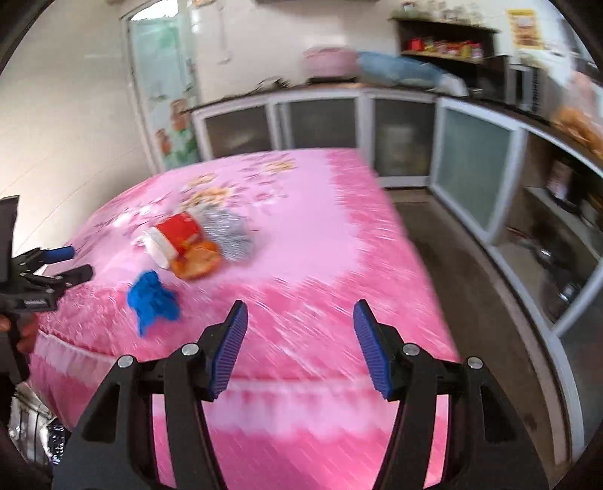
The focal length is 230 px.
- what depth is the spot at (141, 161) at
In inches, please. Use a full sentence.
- From where the picture was taken, the spot at (141, 161) is about 63.3 in away.
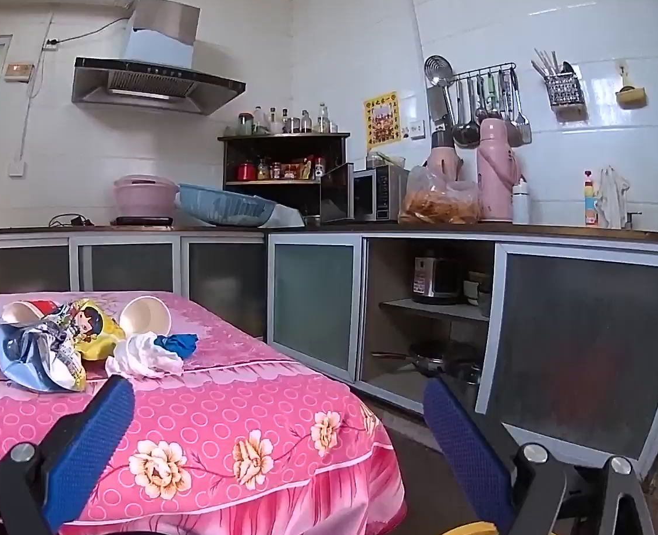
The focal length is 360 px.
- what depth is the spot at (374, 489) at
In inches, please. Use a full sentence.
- From where the picture was taken, the spot at (374, 489) is about 16.9 in away.
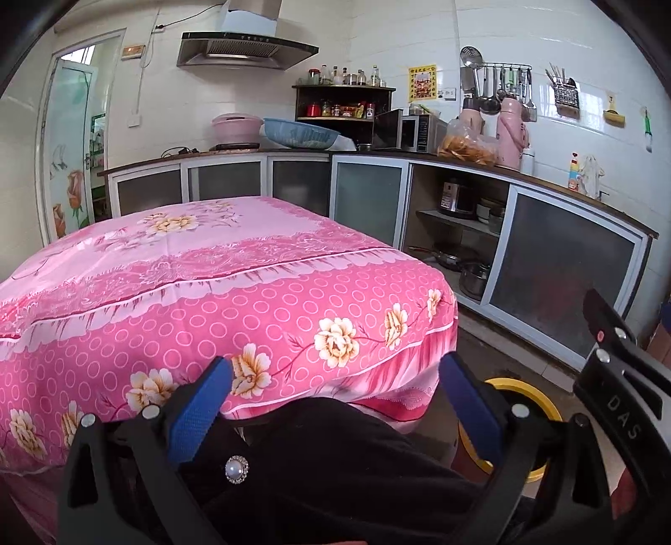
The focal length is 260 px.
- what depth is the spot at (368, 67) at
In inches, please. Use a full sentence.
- From where the picture was taken, the spot at (368, 67) is about 65.0 in away.
